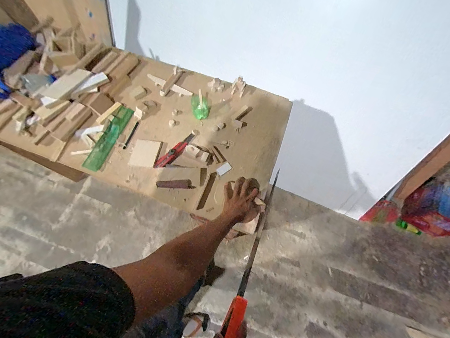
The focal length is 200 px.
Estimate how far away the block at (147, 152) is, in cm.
67.6
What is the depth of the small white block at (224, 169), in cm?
67.2
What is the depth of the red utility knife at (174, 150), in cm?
68.1
